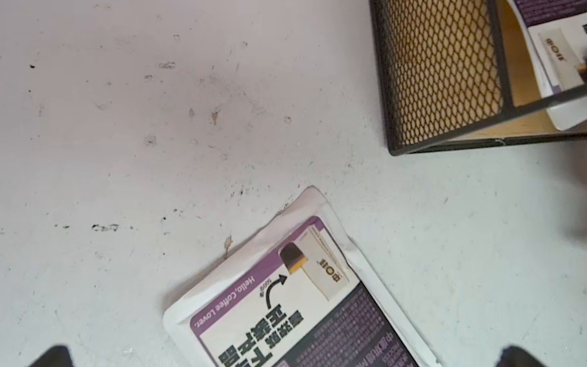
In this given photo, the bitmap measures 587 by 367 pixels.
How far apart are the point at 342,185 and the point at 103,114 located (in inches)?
5.14

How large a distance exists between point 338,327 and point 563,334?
145mm

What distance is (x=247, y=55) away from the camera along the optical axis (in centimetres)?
23.3

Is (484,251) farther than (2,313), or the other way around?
(484,251)

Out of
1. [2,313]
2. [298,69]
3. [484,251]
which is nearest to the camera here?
[2,313]

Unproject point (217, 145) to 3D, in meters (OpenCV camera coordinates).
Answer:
(-0.040, -0.020, 0.227)

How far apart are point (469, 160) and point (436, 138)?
7.5 centimetres

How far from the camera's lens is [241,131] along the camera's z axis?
231mm

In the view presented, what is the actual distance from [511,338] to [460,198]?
79 millimetres

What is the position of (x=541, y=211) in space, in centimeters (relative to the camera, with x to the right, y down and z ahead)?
(15.2, 1.4, 27.5)

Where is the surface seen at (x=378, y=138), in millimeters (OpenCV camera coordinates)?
(48, -25, 250)

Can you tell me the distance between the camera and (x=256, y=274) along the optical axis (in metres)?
0.225

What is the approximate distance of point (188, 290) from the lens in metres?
0.221

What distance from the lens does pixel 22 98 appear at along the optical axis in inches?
8.03

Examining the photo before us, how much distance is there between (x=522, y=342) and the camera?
0.266 metres

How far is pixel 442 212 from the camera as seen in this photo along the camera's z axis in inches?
10.15

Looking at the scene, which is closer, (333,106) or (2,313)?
(2,313)

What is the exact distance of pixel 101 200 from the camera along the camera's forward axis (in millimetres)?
211

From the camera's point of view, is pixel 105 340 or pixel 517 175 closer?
pixel 105 340

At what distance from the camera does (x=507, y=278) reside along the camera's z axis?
0.872 feet

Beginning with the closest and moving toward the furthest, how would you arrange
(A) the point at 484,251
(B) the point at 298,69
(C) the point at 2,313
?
(C) the point at 2,313
(B) the point at 298,69
(A) the point at 484,251

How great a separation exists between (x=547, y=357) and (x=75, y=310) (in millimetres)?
259

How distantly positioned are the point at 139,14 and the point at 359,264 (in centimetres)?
17.1
